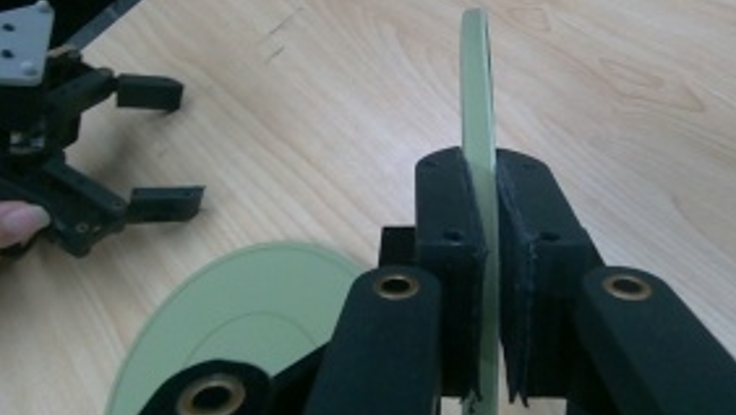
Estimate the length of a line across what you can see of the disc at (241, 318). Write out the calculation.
True span ≈ 13.9 cm
Edges: (112, 388), (349, 261)
Span in pixels = √((349 − 112)² + (388 − 261)²) = 269 px
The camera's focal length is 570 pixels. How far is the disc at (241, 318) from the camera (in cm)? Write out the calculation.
Distance from the camera = focal length × true span ÷ span in pixels = 570 × 13.9 ÷ 269 = 29.5 cm
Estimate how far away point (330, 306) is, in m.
0.272
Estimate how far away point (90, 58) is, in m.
0.452
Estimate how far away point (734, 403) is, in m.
0.052
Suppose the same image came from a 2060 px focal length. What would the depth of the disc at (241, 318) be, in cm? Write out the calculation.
Distance from the camera = focal length × true span ÷ span in pixels = 2060 × 13.9 ÷ 269 = 106.4 cm
